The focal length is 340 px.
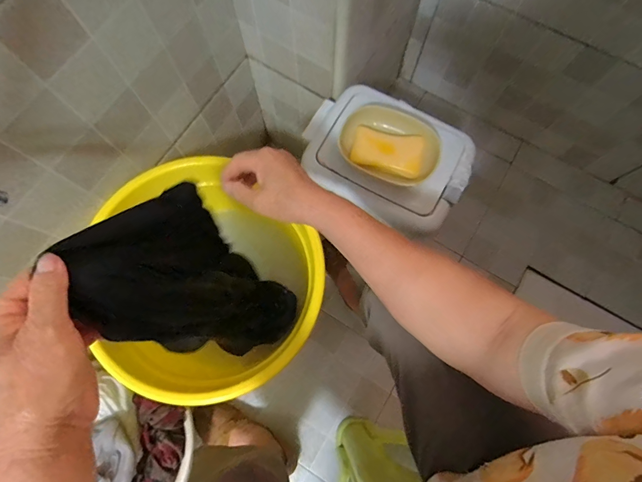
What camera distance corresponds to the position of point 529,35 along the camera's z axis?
2.248 feet

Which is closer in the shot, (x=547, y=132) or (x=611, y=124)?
(x=611, y=124)

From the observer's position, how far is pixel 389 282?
1.090 ft

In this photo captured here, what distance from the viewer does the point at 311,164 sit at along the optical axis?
1.774 feet

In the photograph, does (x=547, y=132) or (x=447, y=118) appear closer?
(x=547, y=132)

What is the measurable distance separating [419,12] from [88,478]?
0.984m

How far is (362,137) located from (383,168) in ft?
0.200

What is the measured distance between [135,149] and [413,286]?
470mm

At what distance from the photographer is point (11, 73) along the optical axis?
340 millimetres

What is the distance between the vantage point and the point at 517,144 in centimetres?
94.9

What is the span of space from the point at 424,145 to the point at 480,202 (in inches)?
19.84

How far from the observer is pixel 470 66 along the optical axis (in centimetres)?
83.2

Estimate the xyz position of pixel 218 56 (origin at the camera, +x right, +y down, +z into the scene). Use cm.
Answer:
(-17.6, -31.7, 58.4)

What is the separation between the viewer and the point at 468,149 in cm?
54.3

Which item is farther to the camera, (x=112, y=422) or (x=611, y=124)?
(x=611, y=124)

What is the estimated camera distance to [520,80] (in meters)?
0.788

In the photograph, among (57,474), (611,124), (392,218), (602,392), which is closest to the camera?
(57,474)

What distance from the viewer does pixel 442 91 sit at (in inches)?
37.39

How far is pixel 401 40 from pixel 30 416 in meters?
1.003

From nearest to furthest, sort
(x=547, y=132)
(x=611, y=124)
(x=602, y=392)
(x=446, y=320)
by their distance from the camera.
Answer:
1. (x=602, y=392)
2. (x=446, y=320)
3. (x=611, y=124)
4. (x=547, y=132)

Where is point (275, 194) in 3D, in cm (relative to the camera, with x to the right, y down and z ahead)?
(-4.5, -4.6, 34.2)

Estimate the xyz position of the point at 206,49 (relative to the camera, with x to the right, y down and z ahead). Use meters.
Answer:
(-0.187, -0.311, 0.553)

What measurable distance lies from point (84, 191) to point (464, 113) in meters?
0.938
